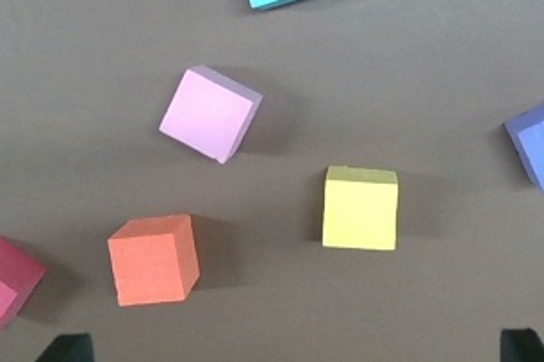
### Depth estimate for the yellow block at pixel (359,193), please. Use centimetres.
around 58.8 centimetres

### Report the depth value at the pink block at pixel (211,111). Use centimetres.
around 58.4 centimetres

### Tell me how far into the scene the orange block at pixel (152,250) sits, measured from the camera. Use centimetres.
around 59.9 centimetres

### To grasp the yellow block at pixel (359,193), what opening width is needed in centimetres?
around 6.1 centimetres

